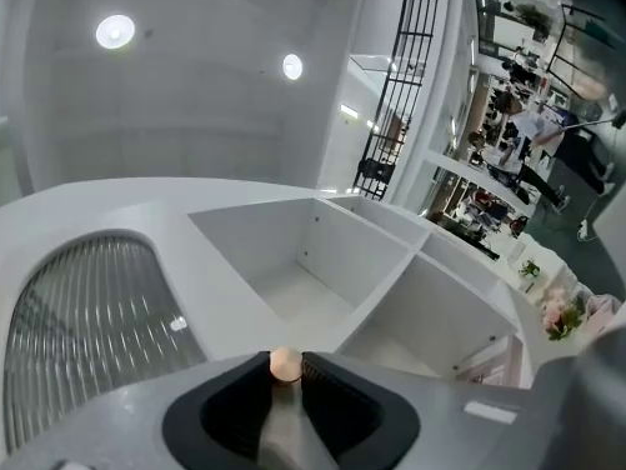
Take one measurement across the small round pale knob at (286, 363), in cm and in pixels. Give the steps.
Physical size ≈ 1.9 cm
Endpoints: (286, 346), (286, 383)
Size in the image = 383 - 346 = 37 px
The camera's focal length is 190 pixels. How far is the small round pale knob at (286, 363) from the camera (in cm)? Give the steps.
Distance from the camera = focal length × physical size / size in the image = 190 × 1.9 / 37 = 9.8 cm
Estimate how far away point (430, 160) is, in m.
3.019
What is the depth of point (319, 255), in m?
0.604
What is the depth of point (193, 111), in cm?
292.4
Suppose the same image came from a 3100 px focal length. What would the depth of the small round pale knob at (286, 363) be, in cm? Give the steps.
Distance from the camera = focal length × physical size / size in the image = 3100 × 1.9 / 37 = 159.2 cm
